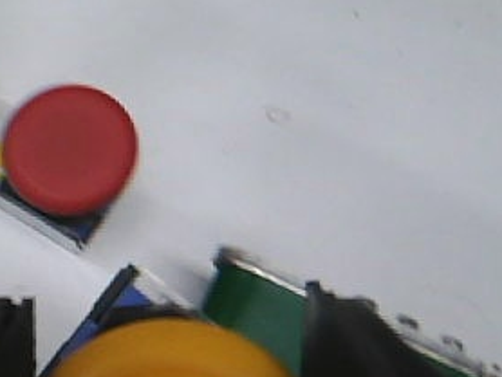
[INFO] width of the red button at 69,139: 38 millimetres
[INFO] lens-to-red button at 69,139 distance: 251 millimetres
